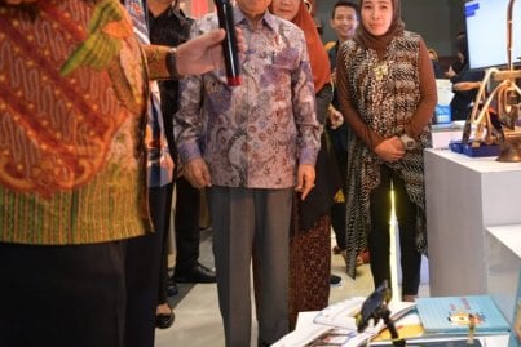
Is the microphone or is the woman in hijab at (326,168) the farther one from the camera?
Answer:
woman in hijab
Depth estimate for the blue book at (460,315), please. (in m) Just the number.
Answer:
1.8
